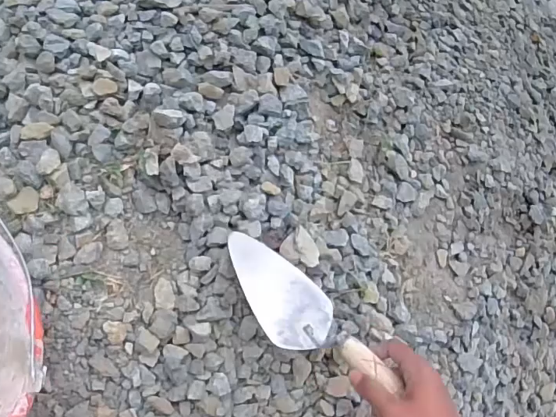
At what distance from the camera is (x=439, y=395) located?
392 millimetres

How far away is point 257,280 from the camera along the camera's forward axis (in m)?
0.536

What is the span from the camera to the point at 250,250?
55.6 centimetres

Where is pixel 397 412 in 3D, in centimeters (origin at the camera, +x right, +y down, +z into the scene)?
(11.3, 17.1, 38.9)

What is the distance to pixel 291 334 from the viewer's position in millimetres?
511

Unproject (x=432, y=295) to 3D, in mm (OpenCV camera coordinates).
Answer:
(242, 121, 705)

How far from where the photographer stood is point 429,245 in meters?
0.708

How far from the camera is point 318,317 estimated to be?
0.535 meters

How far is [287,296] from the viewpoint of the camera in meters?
0.537

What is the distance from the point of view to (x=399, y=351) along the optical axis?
0.446 meters

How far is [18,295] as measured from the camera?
385 millimetres
